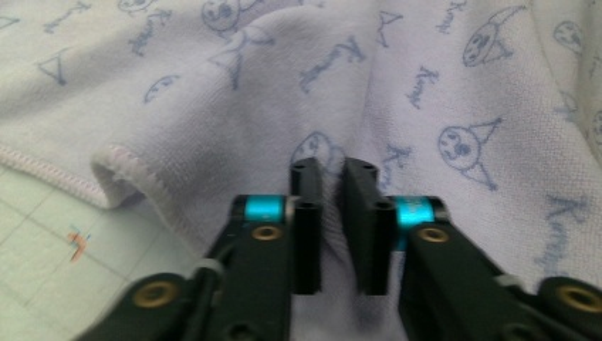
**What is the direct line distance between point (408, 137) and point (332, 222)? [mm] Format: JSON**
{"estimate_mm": 50}

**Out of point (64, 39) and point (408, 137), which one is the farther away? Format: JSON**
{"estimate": "point (64, 39)"}

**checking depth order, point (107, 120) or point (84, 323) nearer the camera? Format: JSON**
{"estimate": "point (84, 323)"}

